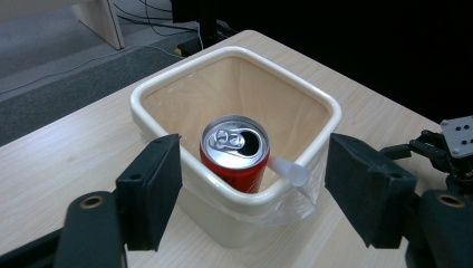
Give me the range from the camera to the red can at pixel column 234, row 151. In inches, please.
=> 7.3 in
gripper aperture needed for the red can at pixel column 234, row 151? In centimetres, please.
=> 5.3 cm
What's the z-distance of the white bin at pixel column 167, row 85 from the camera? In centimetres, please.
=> 24.4 cm
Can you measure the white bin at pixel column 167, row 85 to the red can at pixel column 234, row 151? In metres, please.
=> 0.109 m
